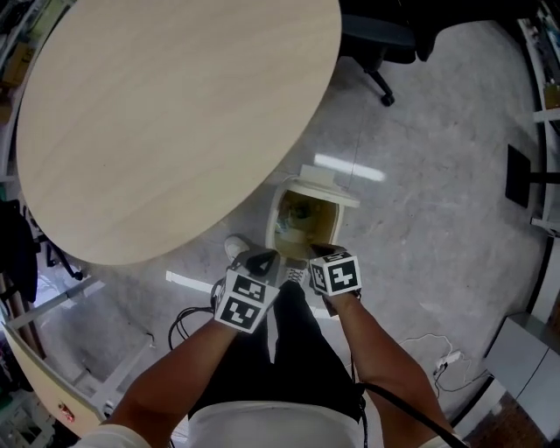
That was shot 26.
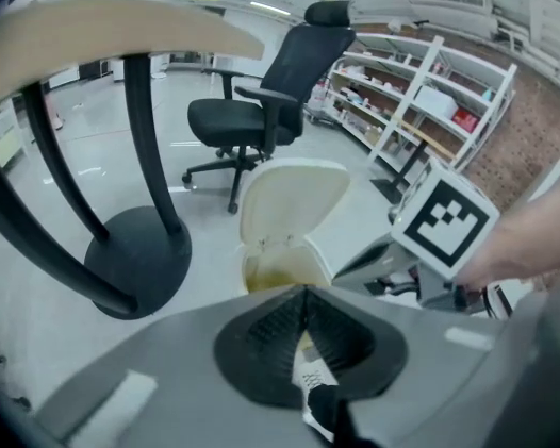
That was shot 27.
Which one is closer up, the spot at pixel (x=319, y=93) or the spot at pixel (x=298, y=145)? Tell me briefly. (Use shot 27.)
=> The spot at pixel (x=298, y=145), by the look of it.
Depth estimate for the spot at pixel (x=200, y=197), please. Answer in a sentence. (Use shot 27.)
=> The depth is 0.83 m.
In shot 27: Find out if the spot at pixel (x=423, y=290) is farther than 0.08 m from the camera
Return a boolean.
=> true
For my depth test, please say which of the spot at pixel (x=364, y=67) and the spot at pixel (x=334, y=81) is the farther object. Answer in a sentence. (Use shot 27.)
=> That's the spot at pixel (x=334, y=81).
